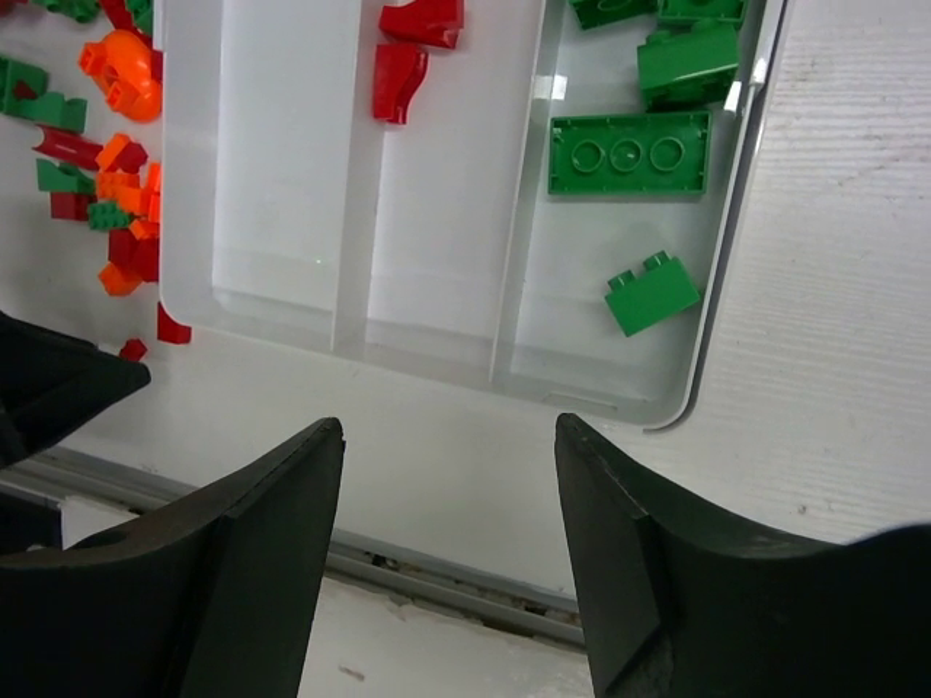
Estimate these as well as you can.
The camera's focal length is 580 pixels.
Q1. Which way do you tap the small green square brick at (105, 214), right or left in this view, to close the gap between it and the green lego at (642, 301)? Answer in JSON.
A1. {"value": "right"}

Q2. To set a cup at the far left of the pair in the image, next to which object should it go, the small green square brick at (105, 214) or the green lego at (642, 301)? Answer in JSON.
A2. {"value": "the small green square brick"}

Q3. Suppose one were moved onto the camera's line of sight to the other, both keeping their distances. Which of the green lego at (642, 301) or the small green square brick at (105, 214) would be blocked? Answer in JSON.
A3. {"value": "the small green square brick"}

